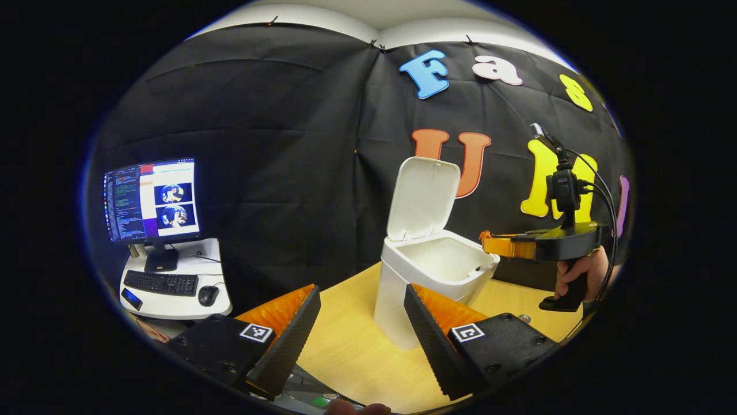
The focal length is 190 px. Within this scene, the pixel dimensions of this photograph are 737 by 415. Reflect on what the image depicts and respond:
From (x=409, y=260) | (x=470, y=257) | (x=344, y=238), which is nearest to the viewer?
(x=409, y=260)

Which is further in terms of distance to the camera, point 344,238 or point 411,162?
point 344,238

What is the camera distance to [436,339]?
0.070m

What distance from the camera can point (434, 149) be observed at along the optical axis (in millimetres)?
660

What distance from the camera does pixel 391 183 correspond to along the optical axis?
2.576ft

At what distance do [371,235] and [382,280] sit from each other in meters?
0.537

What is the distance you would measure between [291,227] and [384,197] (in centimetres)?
45.4

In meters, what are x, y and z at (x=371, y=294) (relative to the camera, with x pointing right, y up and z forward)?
(0.016, -0.308, 0.559)

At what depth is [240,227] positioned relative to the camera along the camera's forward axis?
669 millimetres

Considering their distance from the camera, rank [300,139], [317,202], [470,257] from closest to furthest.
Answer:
1. [470,257]
2. [300,139]
3. [317,202]

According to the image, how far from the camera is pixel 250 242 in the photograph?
704mm

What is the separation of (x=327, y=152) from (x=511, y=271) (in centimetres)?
98.0

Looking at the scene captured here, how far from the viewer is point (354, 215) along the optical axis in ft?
3.080

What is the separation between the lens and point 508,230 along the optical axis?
0.519m

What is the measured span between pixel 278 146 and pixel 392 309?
30.05 inches

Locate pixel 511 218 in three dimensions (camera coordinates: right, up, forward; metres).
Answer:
(0.513, -0.024, 0.505)

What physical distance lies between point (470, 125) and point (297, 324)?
77.9cm

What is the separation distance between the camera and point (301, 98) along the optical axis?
2.043 feet

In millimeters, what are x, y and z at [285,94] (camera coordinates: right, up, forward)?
(-349, 576, 581)

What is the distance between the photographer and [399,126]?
0.731 m

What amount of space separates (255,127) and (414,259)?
79.1cm

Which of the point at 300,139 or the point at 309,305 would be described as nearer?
the point at 309,305

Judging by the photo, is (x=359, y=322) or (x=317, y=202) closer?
(x=359, y=322)
